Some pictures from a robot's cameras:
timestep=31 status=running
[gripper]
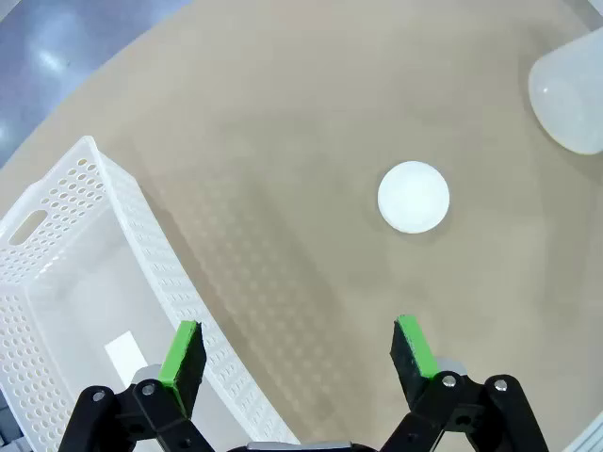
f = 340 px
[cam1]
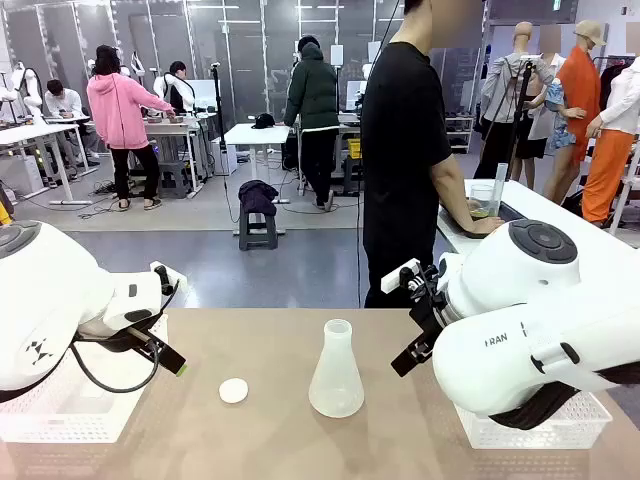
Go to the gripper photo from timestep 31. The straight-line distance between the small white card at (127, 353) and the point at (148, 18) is 156.7 cm.
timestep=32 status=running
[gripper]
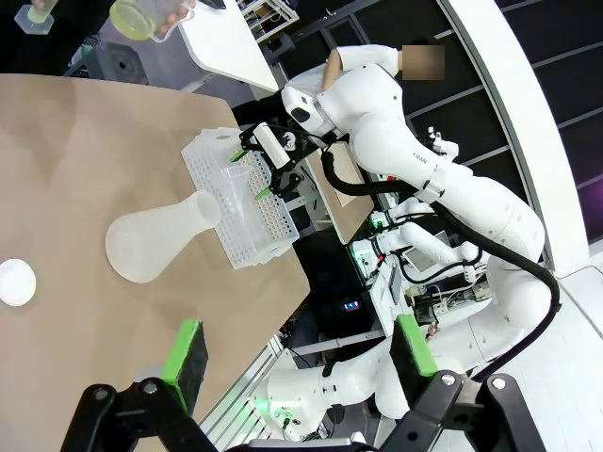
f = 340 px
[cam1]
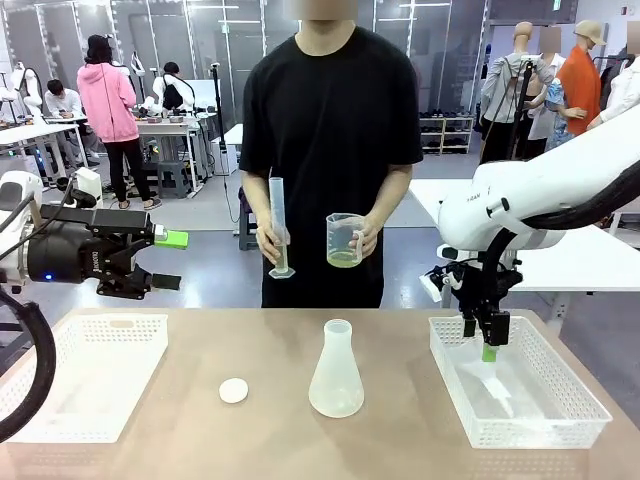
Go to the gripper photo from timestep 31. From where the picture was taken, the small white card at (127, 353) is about 25.6 cm away.
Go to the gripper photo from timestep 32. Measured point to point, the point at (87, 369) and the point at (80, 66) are 135.4 cm apart.
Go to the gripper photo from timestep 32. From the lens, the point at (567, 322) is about 285.4 cm away.
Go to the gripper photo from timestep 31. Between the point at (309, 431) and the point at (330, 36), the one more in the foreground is the point at (309, 431).
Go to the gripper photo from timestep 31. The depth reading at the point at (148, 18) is 124.0 cm.
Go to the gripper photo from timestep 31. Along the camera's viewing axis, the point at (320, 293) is 25.0 cm out.
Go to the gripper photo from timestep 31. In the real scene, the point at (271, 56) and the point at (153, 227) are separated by 18.1 cm, point to point.
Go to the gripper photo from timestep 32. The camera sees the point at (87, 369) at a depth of 33.2 cm.
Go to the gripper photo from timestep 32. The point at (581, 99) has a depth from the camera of 320.1 cm.
